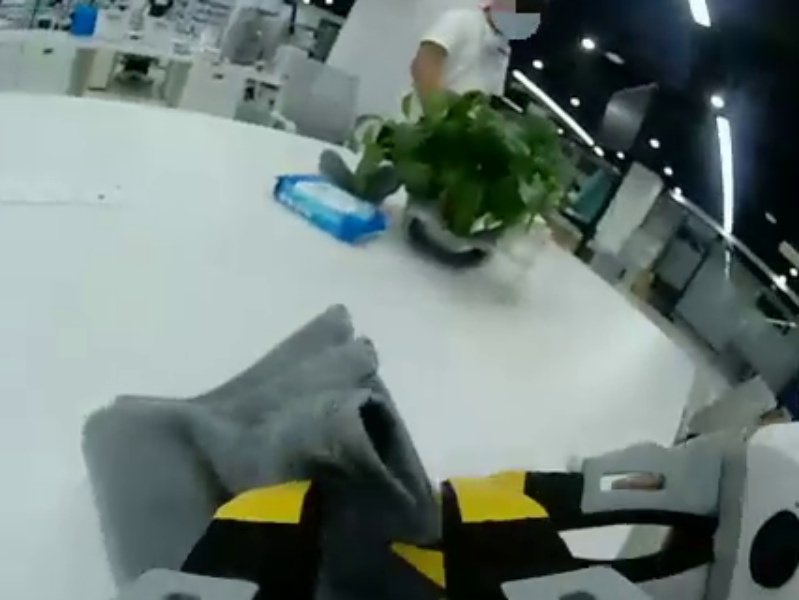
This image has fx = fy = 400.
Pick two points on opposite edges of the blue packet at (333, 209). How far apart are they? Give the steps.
True size ≈ 18.6 cm
Opposite edges: (277, 178), (378, 235)
Size in the image = sqrt((378 - 277)^2 + (235 - 178)^2) = 116 px
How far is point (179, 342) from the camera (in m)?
0.284
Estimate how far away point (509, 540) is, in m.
0.072
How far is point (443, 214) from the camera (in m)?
0.601
